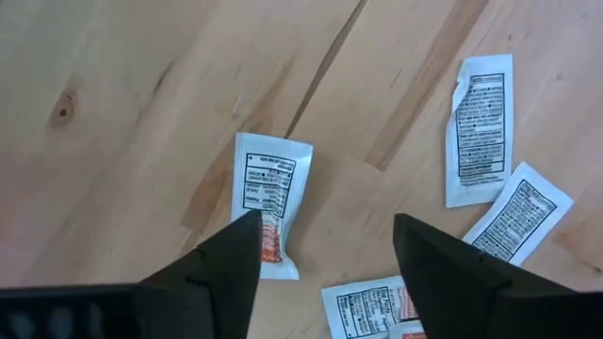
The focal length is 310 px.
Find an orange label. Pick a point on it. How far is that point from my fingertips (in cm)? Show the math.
Where the fingertips would meet: at (332, 225), depth: about 11.0 cm
Orange label: at (270, 246), depth: about 13.5 cm
Ahead = object depth - fingertip depth = 13.5 - 11.0 = 2.5 cm
Right of the fingertips: about -2.5 cm
Down from the fingertips: about 1.4 cm
Distance = sqrt(ahead^2 + right^2 + down^2) = sqrt(2.5^2 + (-2.5)^2 + 1.4^2) = 3.8 cm
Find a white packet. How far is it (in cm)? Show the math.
Location: (273, 159)
Edges: (233, 203), (298, 210)
Size in pixels = sqrt((298 - 233)^2 + (210 - 203)^2) = 65 px
Real size: about 2.8 cm
Depth = focal length * real size / size in pixels = 310 * 2.8 / 65 = 13.4 cm
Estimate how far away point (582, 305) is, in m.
0.042
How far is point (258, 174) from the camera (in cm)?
13.0
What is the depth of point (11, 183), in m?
0.126
